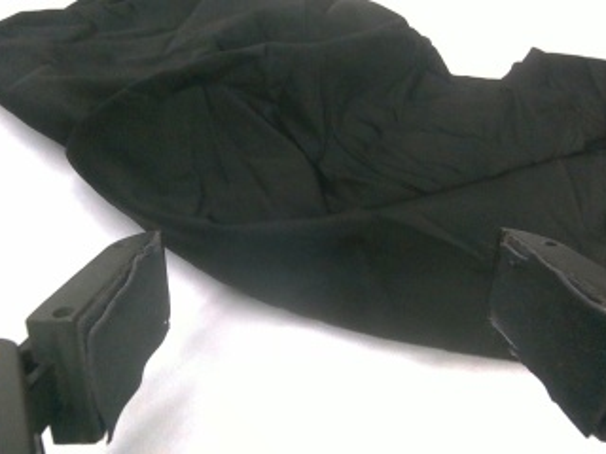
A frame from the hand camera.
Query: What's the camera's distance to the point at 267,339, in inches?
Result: About 5.7 in.
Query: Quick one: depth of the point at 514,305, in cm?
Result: About 8.6 cm.
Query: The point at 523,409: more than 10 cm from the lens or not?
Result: Yes.
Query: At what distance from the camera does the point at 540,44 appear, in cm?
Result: About 30.7 cm.
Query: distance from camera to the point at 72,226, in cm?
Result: About 13.9 cm.
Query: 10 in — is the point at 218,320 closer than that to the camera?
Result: Yes.
